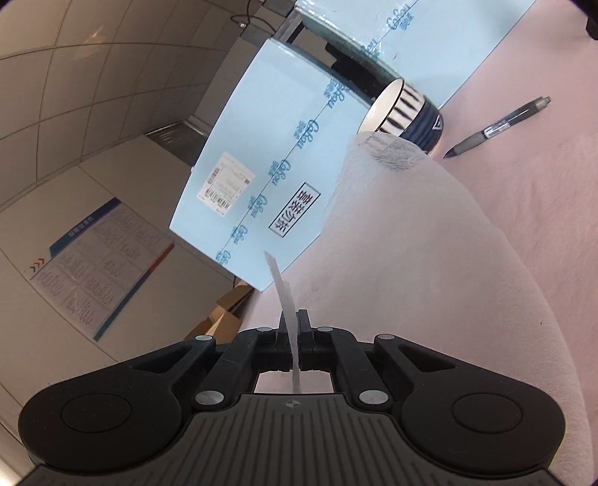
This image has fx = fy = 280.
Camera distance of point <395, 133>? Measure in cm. About 28.3 cm.
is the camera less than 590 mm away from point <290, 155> Yes
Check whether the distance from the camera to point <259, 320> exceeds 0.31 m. Yes
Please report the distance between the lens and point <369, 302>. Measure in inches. The camera is 8.9 in from point <369, 302>.
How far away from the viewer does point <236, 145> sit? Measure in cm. The depth is 47.2 cm.
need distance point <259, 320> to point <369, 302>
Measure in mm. It comes to 353 mm.
